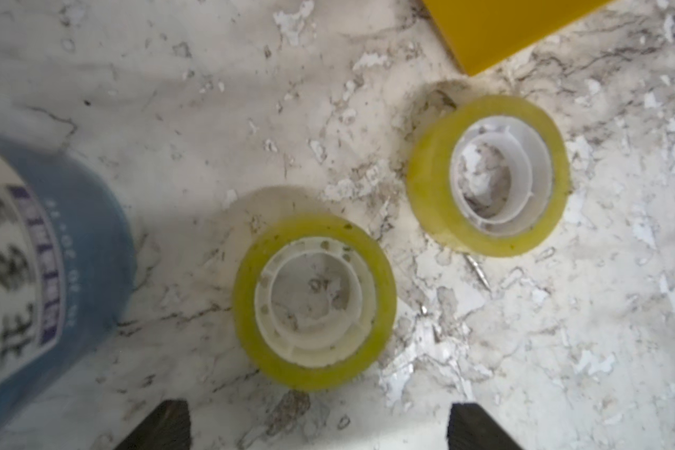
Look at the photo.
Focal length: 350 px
(1) Tell me the horizontal and vertical moves to align the end effector with the yellow-green tape roll at 314,353. Use centimeters. Leave out the unit. Count right and up as positive.
Solution: (-0.1, 0.5)
(2) Compute the distance along the gripper's forward axis from the finger tips to the yellow-green tape roll at 314,353. Use centimeters. Leave out the unit.
Solution: 1.7
